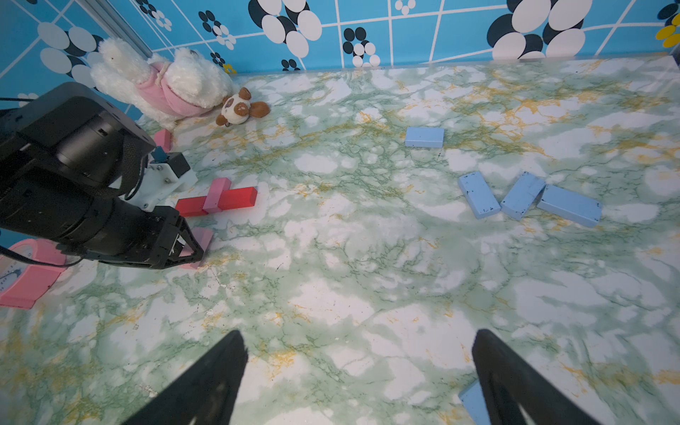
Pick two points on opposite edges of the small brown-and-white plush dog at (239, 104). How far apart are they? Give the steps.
Physical size ≈ 5.8 cm
Opposite edges: (236, 94), (244, 121)
Size in pixels = √((244 - 236)² + (121 - 94)²) = 28 px
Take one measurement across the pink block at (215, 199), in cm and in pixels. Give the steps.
Physical size ≈ 6.5 cm
Opposite edges: (210, 213), (223, 178)
Size in pixels = √((223 - 210)² + (213 - 178)²) = 37 px
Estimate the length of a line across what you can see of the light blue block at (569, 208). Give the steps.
Physical size ≈ 3.3 cm
Opposite edges: (566, 218), (576, 193)
Size in pixels = √((576 - 566)² + (218 - 193)²) = 27 px
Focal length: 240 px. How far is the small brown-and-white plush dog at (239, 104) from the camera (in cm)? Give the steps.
Depth = focal length × physical size / size in pixels = 240 × 5.8 / 28 = 49.7 cm
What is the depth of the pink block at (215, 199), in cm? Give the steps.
Depth = focal length × physical size / size in pixels = 240 × 6.5 / 37 = 42.2 cm
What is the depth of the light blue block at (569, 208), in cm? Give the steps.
Depth = focal length × physical size / size in pixels = 240 × 3.3 / 27 = 29.3 cm
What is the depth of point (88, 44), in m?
0.590
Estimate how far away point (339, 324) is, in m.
0.293
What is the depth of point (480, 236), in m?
0.311
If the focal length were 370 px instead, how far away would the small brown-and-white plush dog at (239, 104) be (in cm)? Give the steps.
Depth = focal length × physical size / size in pixels = 370 × 5.8 / 28 = 76.6 cm
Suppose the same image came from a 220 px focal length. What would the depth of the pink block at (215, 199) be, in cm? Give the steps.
Depth = focal length × physical size / size in pixels = 220 × 6.5 / 37 = 38.6 cm
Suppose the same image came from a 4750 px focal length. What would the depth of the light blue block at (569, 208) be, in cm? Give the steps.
Depth = focal length × physical size / size in pixels = 4750 × 3.3 / 27 = 580.6 cm
